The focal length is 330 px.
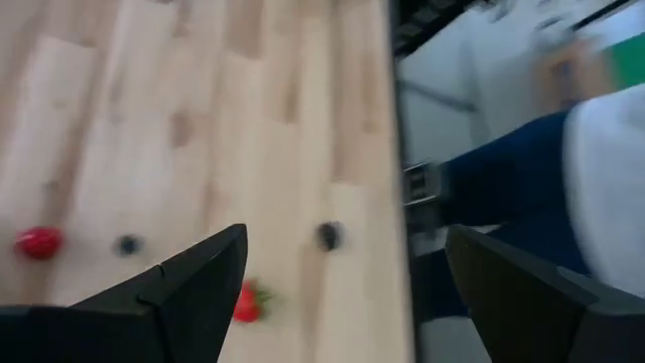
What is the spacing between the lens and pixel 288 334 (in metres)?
0.286

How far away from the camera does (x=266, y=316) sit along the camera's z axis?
11.03 inches

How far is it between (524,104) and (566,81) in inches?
18.68

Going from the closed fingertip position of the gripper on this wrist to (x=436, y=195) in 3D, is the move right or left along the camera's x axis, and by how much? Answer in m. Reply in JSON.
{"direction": "right", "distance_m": 0.112}

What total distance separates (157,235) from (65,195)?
0.068 meters

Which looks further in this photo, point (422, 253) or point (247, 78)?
point (422, 253)

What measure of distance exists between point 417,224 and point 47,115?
36.0 centimetres

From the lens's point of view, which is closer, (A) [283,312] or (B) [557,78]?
(A) [283,312]

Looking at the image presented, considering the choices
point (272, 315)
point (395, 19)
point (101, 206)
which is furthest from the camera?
point (395, 19)

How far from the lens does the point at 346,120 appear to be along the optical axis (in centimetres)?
38.6

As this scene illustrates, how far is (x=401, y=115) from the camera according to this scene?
437mm

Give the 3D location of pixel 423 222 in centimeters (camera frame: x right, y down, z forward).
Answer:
(11.5, 4.4, 37.8)

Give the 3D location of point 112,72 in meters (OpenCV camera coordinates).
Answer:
(-0.177, -0.094, 0.270)

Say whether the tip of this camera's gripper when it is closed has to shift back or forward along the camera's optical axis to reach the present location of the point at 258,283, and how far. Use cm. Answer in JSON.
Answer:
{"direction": "forward", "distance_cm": 17.5}

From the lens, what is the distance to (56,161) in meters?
0.234

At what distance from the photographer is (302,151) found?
1.128 feet

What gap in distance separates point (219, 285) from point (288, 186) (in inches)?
9.61

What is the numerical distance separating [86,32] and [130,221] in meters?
0.163

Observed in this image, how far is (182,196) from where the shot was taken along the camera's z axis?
272mm

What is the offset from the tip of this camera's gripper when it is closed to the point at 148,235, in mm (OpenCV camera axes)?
(-146, 20, 142)

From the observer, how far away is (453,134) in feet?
6.499

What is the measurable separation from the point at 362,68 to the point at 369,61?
0.79 inches

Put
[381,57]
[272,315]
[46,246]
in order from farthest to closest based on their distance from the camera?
[381,57], [272,315], [46,246]

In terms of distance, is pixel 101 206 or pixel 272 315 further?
pixel 272 315

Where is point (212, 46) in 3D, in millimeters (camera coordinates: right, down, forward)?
(-112, -137, 323)

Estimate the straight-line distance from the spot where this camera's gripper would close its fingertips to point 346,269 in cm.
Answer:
23.3

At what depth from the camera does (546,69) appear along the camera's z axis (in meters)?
2.841
